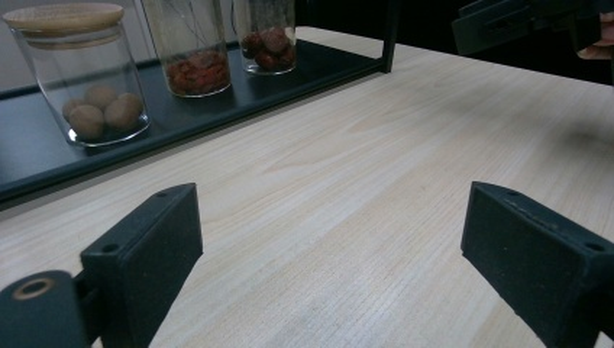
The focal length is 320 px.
point (522, 180) range from camera	210 millimetres
more distant of point (377, 244) / point (529, 183)	point (529, 183)
point (257, 229) camera distance	176 millimetres
closer to camera (point (464, 125) vs point (142, 79))	point (464, 125)
distance camera to point (569, 187)	203 millimetres
spatial distance point (142, 79) to point (464, 125)	336 millimetres
real distance point (569, 187) to point (257, 229)	203 millimetres
real distance point (377, 244) to point (522, 180)	121 millimetres
